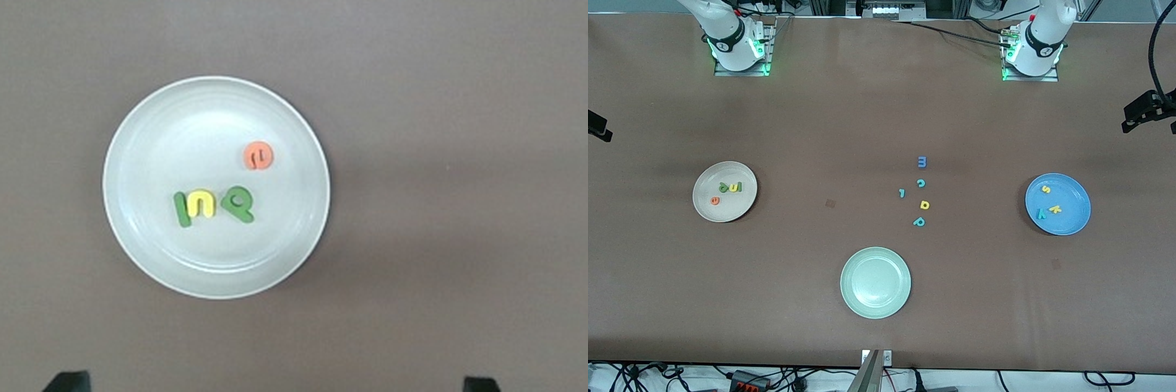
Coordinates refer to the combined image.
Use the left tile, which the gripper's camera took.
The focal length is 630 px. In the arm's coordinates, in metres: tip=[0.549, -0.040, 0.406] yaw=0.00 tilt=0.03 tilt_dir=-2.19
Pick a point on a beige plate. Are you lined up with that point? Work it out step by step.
Beige plate: pixel (190, 130)
Spot straight below the gripper: (314, 166)
Offset right in the picture ≈ -0.110 m
Offset up in the picture ≈ 0.031 m
Picture right, in the arm's axes = (cos(yaw), sin(yaw)) = (cos(0.00), sin(0.00)) = (1.000, 0.000)
Picture up, in the arm's axes = (-sin(yaw), cos(yaw)) = (0.000, 1.000)
Move = offset right × picture right + offset up × picture up = -0.110 × (1.000, 0.000) + 0.031 × (0.000, 1.000) = (-0.110, 0.031) m
Goal = tip + move = (0.549, -0.040) + (-0.110, 0.031) = (0.439, -0.009) m
Distance to move = √((-0.110)² + 0.031²) = 0.114 m
Lined up (within 0.02 m)? 0.114 ≥ 0.02, so no
